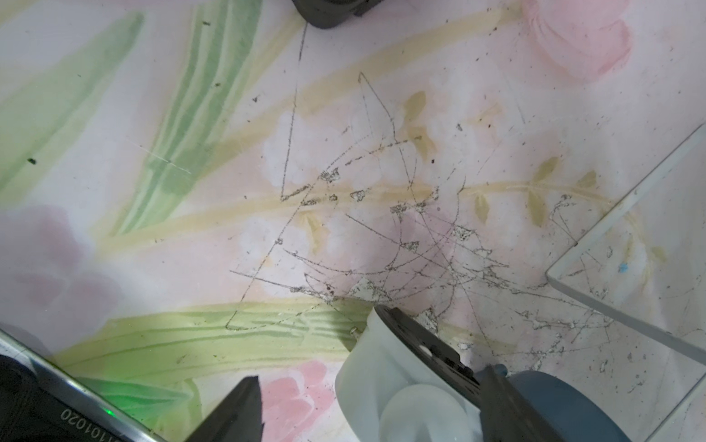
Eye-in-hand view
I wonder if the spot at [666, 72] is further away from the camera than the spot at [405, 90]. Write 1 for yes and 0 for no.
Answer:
1
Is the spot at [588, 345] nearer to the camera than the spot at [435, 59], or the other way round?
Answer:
the spot at [435, 59]
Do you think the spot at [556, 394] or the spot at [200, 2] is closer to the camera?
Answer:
the spot at [200, 2]
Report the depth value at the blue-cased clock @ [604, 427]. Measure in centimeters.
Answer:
15.6 centimetres
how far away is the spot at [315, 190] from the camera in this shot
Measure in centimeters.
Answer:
17.4 centimetres
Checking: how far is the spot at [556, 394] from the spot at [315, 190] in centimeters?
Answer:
18.2 centimetres
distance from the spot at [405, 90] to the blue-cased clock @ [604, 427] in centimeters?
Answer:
20.4 centimetres
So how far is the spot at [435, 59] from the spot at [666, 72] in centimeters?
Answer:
20.9 centimetres
